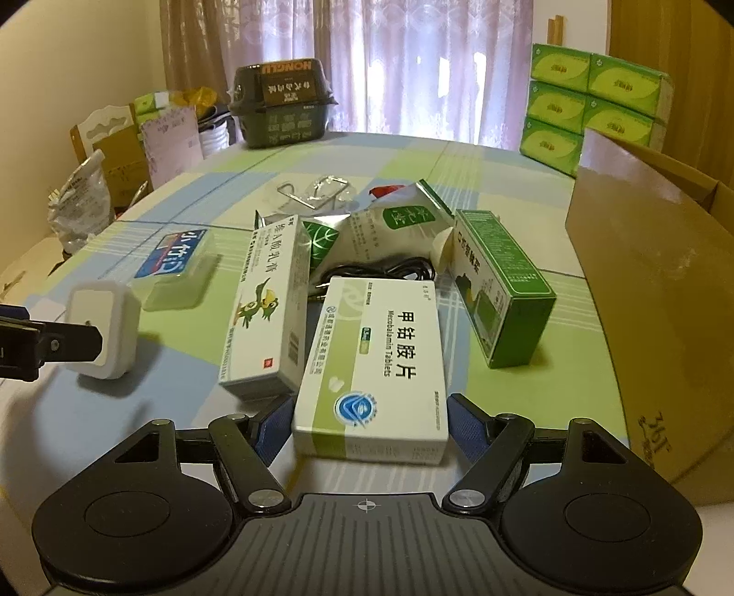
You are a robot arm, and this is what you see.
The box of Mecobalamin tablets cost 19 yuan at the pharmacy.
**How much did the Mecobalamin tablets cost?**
The Mecobalamin tablets cost 19 yuan.

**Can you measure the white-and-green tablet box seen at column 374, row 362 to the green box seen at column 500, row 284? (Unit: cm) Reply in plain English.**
~8.1 cm

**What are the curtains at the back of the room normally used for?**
They are used to cover a window, giving privacy and softening the light.

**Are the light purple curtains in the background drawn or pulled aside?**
Drawn across

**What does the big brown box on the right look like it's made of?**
Cardboard

